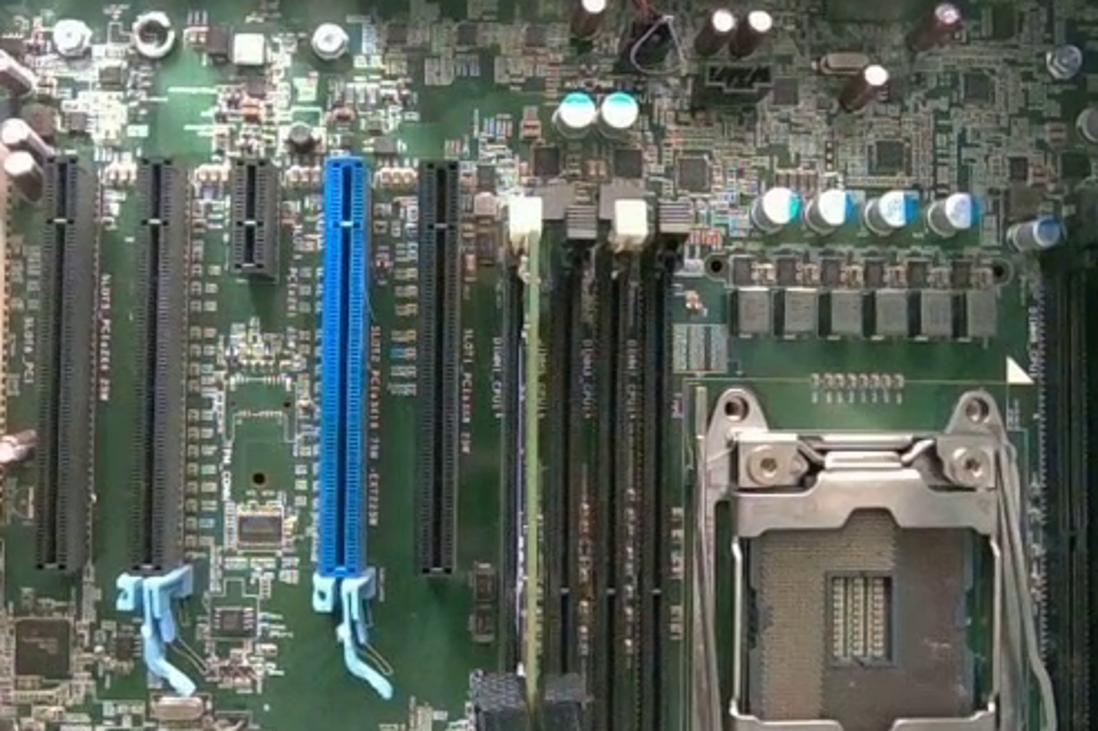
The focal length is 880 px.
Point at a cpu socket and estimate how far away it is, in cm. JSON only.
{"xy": [873, 629], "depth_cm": 20.0}
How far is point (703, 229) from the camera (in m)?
0.20
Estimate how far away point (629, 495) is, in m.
0.20
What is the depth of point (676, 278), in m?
0.20
